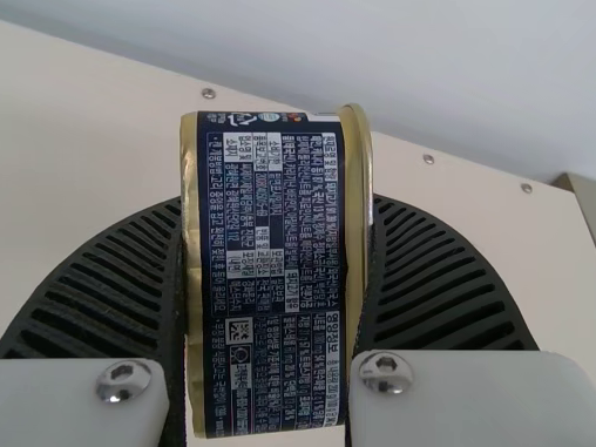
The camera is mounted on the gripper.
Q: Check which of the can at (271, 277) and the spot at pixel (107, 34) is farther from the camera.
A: The spot at pixel (107, 34) is the farther one.
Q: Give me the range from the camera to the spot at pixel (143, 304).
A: I'd say 8.7cm.
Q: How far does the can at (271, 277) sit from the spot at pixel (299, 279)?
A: The distance is about 0.7cm.
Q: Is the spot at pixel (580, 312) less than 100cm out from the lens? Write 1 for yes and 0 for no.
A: 1
